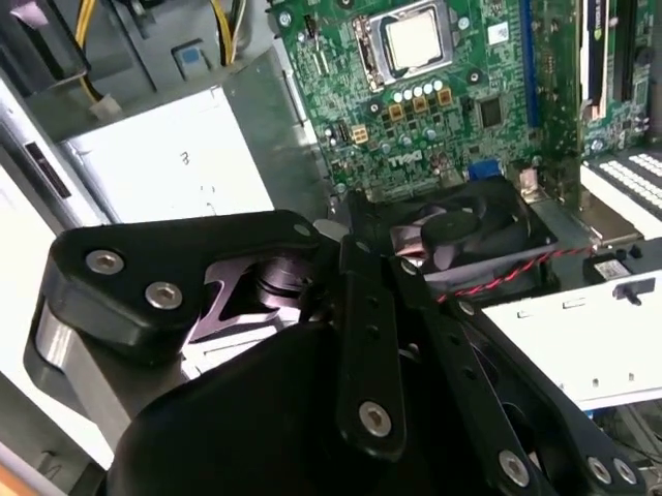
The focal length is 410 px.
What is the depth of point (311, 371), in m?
0.077
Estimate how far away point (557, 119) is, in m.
0.264
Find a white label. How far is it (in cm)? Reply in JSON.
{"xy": [610, 269], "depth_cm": 20.6}
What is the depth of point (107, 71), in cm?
26.2
